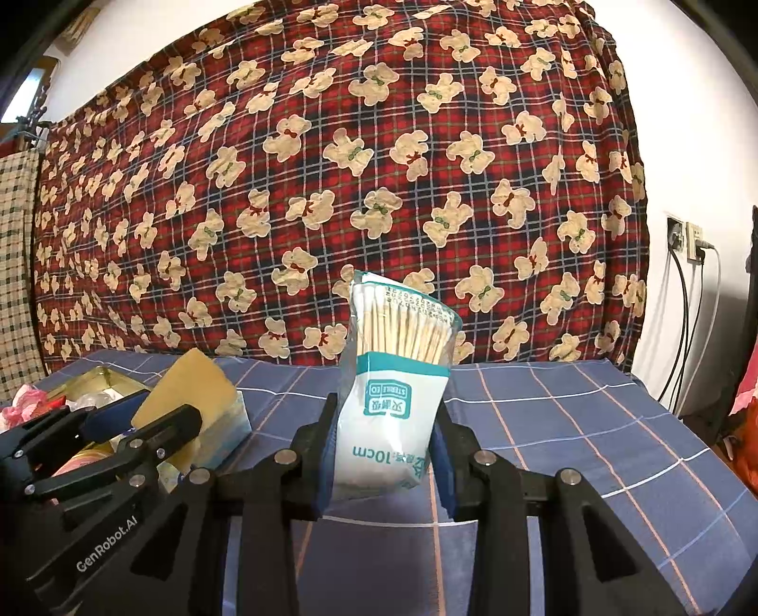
The cotton swab packet at (x=396, y=360) less wide than 0.8 inches? True or false?

False.

For my depth test, please say which of the cotton swab packet at (x=396, y=360) and the blue checked cloth at (x=393, y=555) is the farther object.

blue checked cloth

